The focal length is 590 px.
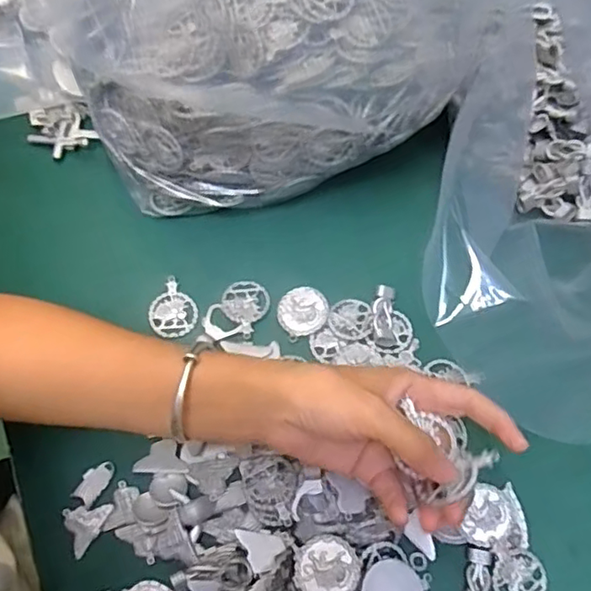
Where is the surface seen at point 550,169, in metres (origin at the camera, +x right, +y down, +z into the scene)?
(0.185, -0.091, 0.433)

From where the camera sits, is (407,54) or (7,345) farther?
(407,54)

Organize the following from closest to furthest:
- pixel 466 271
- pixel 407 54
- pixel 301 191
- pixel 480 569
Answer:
pixel 466 271, pixel 480 569, pixel 407 54, pixel 301 191

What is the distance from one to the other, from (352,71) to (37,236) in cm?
27.2

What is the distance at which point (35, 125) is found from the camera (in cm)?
49.2

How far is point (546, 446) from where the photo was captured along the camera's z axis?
0.39 m

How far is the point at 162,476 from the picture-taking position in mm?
384

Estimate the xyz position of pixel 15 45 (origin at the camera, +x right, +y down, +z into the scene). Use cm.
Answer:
(-22.6, -20.2, 48.8)

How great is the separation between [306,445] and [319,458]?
1.5 centimetres

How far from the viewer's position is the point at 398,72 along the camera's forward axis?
15.60 inches

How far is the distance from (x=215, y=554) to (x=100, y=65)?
0.32 metres

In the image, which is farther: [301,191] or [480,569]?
[301,191]

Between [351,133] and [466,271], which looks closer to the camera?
[466,271]

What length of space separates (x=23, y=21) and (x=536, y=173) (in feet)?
1.38

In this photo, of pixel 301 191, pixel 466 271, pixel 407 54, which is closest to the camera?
pixel 466 271

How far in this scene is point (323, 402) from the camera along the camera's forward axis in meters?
0.30

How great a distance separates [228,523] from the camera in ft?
1.23

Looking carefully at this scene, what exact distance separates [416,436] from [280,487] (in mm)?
117

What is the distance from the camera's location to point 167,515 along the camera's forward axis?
1.210ft

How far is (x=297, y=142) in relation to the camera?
0.40 m

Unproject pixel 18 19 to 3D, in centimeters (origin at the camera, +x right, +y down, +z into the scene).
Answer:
(-22.4, -22.3, 49.0)

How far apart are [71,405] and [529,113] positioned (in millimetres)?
371

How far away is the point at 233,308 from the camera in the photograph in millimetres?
433
